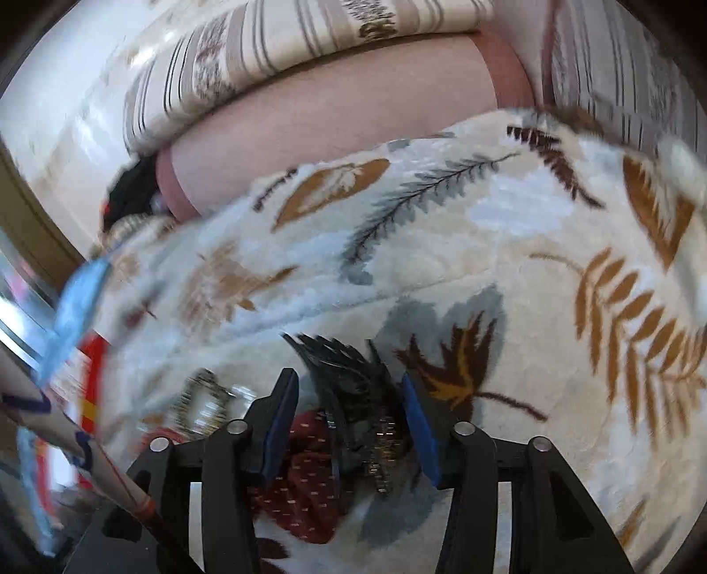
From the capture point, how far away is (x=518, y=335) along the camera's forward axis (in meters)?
0.136

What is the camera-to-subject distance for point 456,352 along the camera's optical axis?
0.484ft

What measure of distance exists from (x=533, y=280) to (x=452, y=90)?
37.8cm

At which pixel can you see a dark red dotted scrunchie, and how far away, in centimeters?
(305,477), 10.5 centimeters

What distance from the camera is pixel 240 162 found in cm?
42.1

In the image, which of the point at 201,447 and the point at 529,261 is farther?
the point at 529,261

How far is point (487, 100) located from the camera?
12.41 inches

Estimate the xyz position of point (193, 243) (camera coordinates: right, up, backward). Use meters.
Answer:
(-0.243, 0.098, -0.368)

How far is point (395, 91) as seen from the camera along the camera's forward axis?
0.330m

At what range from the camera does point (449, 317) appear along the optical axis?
0.161 metres

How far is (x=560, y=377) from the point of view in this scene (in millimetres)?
111

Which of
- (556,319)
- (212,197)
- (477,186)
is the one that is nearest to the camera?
(556,319)

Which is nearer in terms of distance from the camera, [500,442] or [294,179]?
[500,442]

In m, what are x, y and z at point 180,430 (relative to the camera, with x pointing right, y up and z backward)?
(-0.138, -0.102, -0.174)

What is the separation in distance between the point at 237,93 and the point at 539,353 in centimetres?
53.7

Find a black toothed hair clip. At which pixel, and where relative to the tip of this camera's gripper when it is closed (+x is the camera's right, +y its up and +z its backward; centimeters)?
[349, 375], offset (-0.1, -0.4, -2.4)

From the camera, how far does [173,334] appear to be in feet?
0.810

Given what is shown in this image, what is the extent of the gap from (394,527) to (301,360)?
0.395 ft

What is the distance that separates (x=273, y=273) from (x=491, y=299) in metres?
0.183
